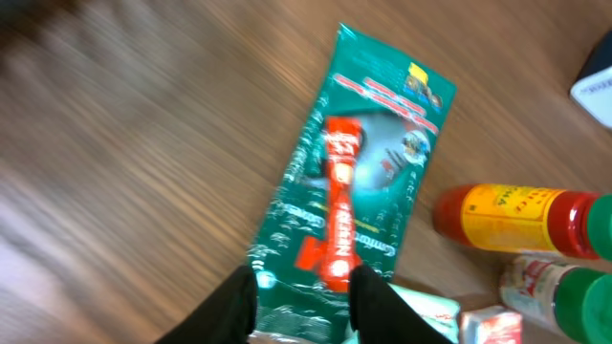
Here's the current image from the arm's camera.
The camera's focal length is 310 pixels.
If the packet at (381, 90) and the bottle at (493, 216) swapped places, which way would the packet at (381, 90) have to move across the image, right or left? right
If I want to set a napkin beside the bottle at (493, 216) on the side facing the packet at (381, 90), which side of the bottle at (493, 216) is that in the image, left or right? left
